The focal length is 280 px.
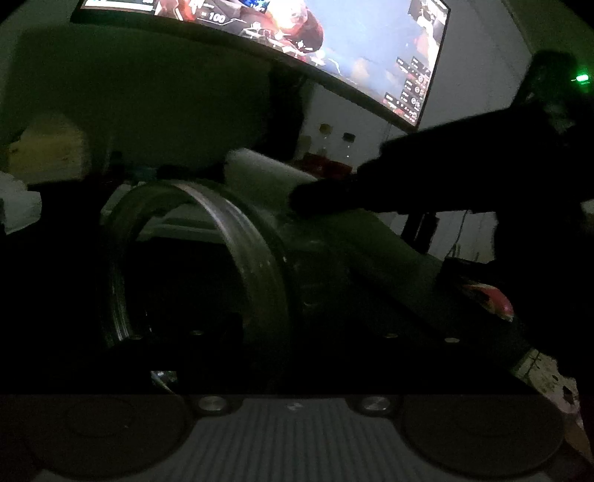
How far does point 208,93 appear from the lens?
52.2cm

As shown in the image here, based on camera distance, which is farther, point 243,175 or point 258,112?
point 258,112

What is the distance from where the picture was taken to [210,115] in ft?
1.783

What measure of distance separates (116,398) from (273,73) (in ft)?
2.237

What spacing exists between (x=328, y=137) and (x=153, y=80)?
47.2 cm

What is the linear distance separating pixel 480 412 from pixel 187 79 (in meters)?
0.658

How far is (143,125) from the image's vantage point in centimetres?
48.3

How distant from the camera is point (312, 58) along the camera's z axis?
0.366 metres

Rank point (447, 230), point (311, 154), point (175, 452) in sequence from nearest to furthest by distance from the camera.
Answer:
point (175, 452), point (311, 154), point (447, 230)

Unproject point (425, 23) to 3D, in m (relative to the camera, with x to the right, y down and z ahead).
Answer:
(0.319, -0.557, 0.468)

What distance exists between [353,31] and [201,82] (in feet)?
1.099

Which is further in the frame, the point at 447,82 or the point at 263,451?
the point at 447,82

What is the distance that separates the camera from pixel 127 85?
42.9cm

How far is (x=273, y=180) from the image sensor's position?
0.578 ft

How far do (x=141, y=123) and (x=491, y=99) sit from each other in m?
1.385

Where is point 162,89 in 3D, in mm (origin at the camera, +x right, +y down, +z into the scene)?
(-287, -334, 472)

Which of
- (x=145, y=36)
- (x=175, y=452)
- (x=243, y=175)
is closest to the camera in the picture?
(x=175, y=452)

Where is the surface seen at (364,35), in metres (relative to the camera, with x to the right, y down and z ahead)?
(0.125, -0.393, 0.396)

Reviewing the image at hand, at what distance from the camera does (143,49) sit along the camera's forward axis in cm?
41.0

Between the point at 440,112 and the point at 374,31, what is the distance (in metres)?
0.571

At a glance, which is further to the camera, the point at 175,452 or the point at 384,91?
the point at 384,91

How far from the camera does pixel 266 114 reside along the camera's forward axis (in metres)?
0.601

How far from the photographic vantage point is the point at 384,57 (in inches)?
17.33
